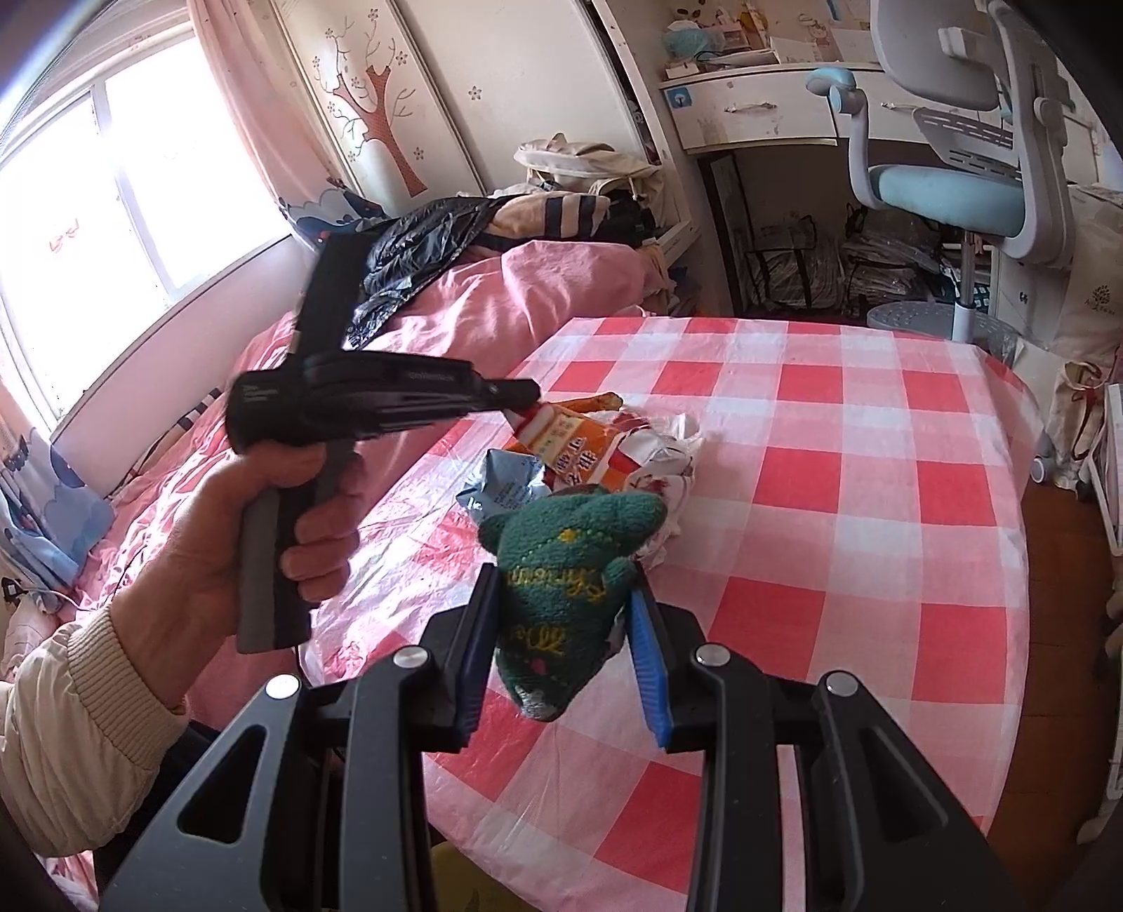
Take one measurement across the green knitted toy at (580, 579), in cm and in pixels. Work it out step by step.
Real span ≈ 5.0 cm
Edges: (568, 494), (594, 675)
Span in pixels = √((594 − 568)² + (675 − 494)²) = 183 px
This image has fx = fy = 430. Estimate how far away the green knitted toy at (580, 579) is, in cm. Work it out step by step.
Distance = focal length × real span ÷ span in pixels = 430 × 5.0 ÷ 183 = 11.7 cm
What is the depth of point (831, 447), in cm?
25.6
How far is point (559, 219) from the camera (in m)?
0.705
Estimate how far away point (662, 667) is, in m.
0.074
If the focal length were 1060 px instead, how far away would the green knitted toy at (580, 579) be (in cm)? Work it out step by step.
Distance = focal length × real span ÷ span in pixels = 1060 × 5.0 ÷ 183 = 29.0 cm
